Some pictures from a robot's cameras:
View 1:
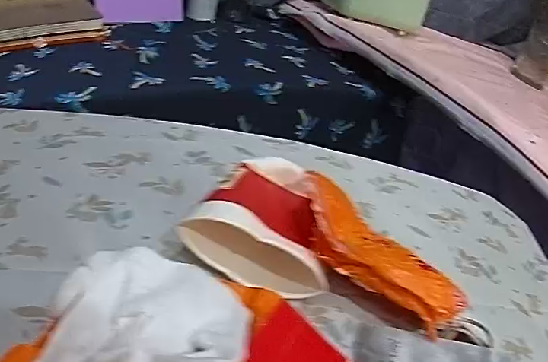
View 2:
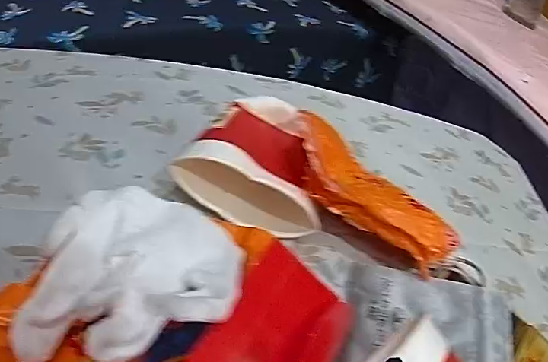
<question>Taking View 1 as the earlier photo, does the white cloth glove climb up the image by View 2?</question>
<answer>Yes.</answer>
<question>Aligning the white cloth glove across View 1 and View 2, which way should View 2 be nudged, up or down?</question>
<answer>Down.</answer>
